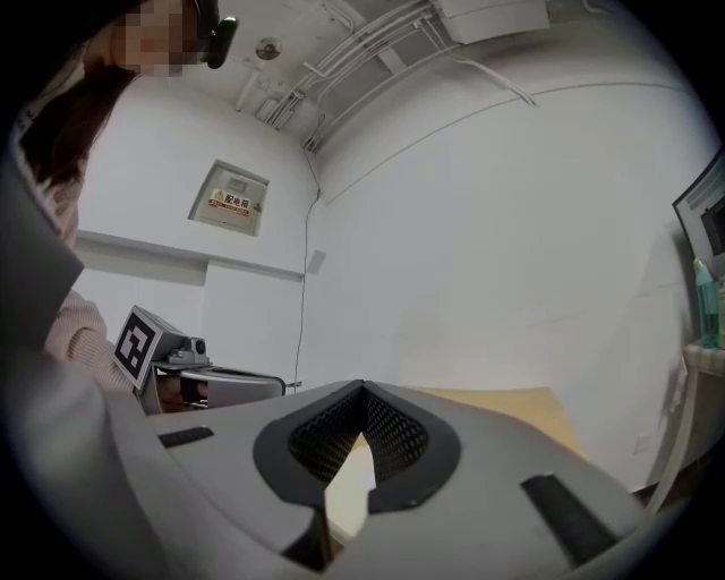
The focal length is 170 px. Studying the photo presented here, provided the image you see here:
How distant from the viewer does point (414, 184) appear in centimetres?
88.3

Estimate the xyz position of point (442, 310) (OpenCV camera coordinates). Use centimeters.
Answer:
(34.9, 9.1, 69.9)

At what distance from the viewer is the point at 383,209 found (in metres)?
1.005

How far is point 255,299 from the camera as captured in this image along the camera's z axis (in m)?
1.036

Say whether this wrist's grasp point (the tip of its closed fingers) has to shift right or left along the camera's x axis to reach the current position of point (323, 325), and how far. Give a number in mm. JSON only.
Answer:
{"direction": "left", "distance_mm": 264}

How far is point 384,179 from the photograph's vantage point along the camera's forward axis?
103.3 centimetres

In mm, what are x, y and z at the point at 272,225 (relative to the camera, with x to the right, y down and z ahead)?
(-672, -483, 1167)

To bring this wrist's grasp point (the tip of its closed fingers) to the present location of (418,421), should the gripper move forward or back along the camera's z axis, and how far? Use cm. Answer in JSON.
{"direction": "back", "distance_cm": 4.0}

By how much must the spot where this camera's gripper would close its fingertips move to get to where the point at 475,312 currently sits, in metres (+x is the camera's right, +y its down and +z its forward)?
(0.460, 0.035, 0.503)

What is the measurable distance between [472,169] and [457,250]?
45.1 centimetres

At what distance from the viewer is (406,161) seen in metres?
0.938

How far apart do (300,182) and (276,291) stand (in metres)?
1.083

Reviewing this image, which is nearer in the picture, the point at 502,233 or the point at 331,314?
the point at 502,233

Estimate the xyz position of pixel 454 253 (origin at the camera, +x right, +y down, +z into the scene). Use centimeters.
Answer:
(41.2, -16.3, 69.8)

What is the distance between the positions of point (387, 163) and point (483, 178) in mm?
667

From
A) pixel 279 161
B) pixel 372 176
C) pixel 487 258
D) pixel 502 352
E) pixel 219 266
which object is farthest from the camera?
pixel 279 161

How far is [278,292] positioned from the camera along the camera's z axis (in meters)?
1.166

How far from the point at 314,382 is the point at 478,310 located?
116.2 centimetres

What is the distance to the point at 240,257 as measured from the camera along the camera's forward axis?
0.957 meters

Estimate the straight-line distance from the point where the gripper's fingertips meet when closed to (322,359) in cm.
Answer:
116.0

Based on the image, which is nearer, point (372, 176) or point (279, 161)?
point (372, 176)

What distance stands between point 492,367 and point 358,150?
1.783 metres

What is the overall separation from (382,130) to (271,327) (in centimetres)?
176.5

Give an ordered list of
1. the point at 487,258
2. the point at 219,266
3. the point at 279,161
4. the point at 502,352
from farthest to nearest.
the point at 279,161 → the point at 219,266 → the point at 487,258 → the point at 502,352

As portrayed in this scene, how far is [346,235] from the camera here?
118.9cm

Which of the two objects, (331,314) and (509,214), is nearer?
(509,214)

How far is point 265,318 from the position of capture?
106.5 centimetres
